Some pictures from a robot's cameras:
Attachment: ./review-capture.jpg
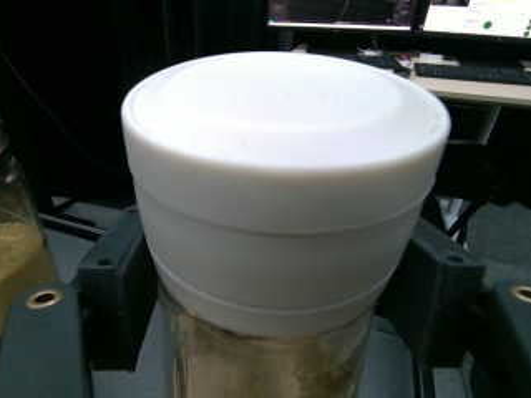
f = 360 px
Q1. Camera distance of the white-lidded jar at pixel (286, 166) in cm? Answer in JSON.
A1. {"result_cm": 4.9}

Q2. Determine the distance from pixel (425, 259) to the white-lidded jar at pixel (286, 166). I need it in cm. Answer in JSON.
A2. {"result_cm": 4.3}

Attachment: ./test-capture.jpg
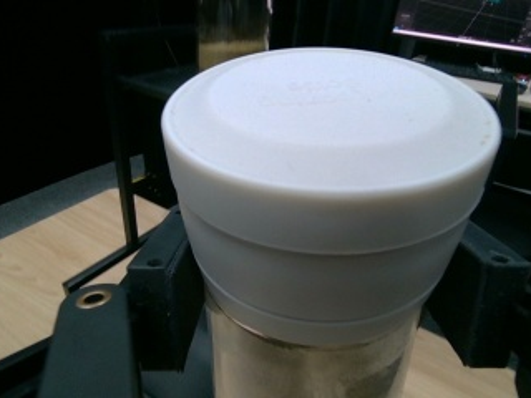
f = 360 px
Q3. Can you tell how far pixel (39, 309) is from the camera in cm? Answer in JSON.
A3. {"result_cm": 42.6}

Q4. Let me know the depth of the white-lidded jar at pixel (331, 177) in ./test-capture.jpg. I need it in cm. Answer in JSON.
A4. {"result_cm": 5.0}

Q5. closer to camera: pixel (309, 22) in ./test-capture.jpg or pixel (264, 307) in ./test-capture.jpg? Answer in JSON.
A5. {"result": "pixel (264, 307) in ./test-capture.jpg"}

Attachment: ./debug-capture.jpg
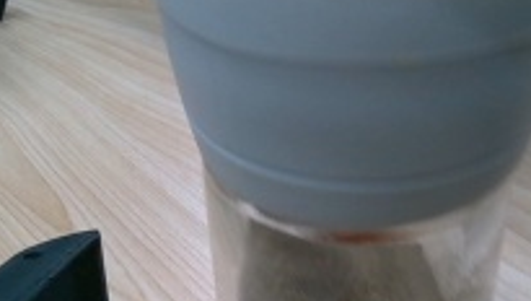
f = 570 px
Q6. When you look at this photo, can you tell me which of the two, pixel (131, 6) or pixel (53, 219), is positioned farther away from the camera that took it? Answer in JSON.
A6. {"result": "pixel (131, 6)"}

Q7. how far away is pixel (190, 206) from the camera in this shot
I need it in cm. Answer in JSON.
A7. {"result_cm": 22.1}

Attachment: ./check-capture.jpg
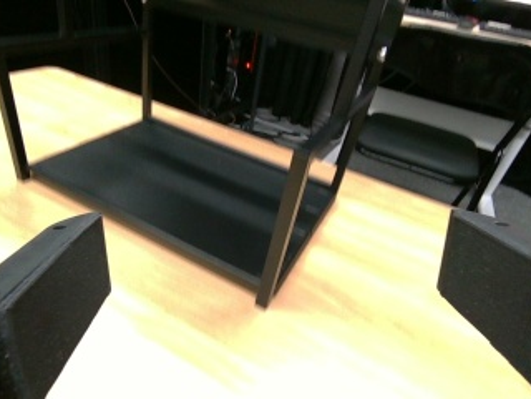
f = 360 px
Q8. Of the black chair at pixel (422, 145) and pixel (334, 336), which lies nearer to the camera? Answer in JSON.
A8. {"result": "pixel (334, 336)"}

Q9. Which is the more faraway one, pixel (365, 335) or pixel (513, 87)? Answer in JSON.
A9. {"result": "pixel (513, 87)"}

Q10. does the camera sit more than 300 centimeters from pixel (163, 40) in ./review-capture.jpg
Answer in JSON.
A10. {"result": false}

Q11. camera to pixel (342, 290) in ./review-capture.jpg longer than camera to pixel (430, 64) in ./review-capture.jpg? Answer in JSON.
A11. {"result": false}

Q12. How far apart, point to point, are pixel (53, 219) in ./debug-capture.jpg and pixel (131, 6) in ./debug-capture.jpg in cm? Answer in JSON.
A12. {"result_cm": 18.1}

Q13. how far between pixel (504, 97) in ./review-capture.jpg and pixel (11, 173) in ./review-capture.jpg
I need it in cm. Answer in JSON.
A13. {"result_cm": 179.4}

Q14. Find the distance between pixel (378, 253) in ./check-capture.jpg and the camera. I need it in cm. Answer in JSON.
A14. {"result_cm": 35.5}

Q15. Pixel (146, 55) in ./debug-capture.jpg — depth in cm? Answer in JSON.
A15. {"result_cm": 31.4}

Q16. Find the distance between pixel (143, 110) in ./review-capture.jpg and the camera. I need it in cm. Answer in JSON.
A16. {"result_cm": 6.0}

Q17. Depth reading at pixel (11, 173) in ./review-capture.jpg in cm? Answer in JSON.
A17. {"result_cm": 13.7}

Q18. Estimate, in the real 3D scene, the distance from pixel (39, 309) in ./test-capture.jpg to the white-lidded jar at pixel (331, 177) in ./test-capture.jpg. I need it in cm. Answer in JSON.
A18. {"result_cm": 48.3}

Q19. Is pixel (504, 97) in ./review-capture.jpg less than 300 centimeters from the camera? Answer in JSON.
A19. {"result": true}

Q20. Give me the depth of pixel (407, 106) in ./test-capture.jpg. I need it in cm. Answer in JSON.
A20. {"result_cm": 6.3}

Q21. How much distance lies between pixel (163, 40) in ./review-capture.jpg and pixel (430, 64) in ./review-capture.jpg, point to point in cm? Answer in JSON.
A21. {"result_cm": 132.3}

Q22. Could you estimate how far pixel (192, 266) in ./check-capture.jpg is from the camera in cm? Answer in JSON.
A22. {"result_cm": 29.2}

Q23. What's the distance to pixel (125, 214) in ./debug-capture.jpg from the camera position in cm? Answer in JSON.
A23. {"result_cm": 22.0}

